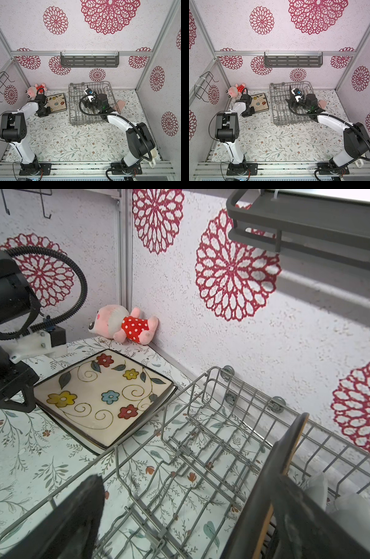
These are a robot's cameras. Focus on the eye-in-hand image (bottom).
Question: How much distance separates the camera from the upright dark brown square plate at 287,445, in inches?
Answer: 7 inches

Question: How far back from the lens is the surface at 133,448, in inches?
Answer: 16 inches

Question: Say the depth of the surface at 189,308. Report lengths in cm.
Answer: 56 centimeters

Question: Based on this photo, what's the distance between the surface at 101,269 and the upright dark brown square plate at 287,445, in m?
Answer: 0.69 meters

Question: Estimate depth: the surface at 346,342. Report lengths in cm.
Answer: 34 centimeters

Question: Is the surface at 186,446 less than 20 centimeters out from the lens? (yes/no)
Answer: no

